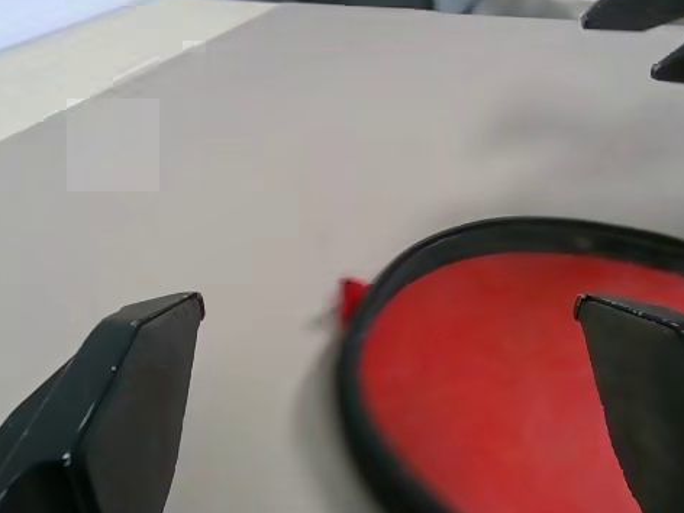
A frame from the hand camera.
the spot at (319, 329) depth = 10 inches
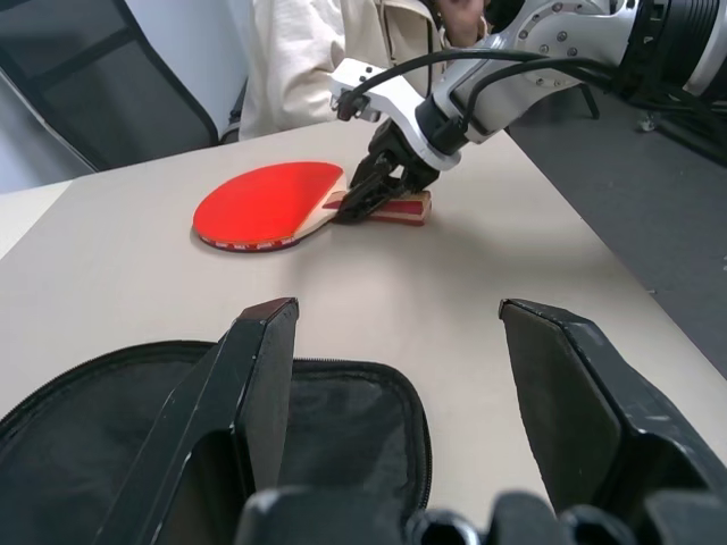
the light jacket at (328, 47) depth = 27 inches
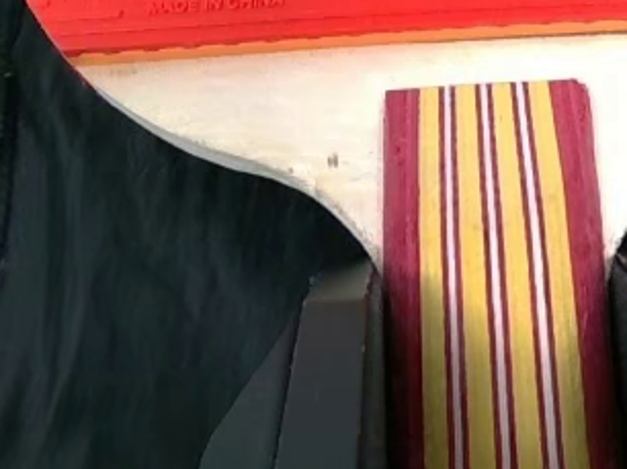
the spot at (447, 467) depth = 3 inches
